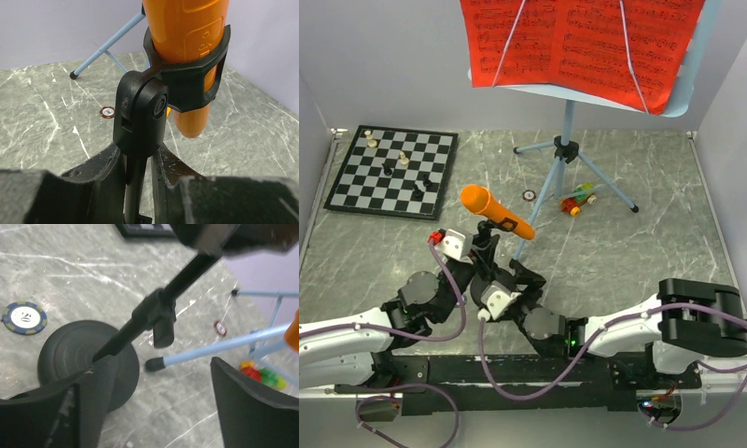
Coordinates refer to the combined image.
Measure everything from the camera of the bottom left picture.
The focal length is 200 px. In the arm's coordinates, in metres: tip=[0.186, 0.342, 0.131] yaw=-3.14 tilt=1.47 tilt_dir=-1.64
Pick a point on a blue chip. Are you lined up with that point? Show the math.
Blue chip: pixel (23, 318)
Going straight down, the gripper lands at: (103, 399)
Offset right in the image: about -0.105 m
Offset up in the image: about 0.068 m
Image right, in the arm's axes = (cos(yaw), sin(yaw)) = (cos(-3.14), sin(-3.14)) = (-1.000, -0.002)
Image up, in the arm's axes = (-sin(yaw), cos(yaw)) = (0.002, -1.000)
Move = offset right * image right + offset up * image up = -0.105 * (-1.000, -0.002) + 0.068 * (0.002, -1.000) = (0.105, -0.068) m
Goal = tip + move = (0.186, 0.342) + (0.105, -0.068) = (0.291, 0.274) m
Length of the move = sqrt(0.105^2 + (-0.068)^2) = 0.125 m
Lined up (within 0.02 m)? 0.125 >= 0.02, so no
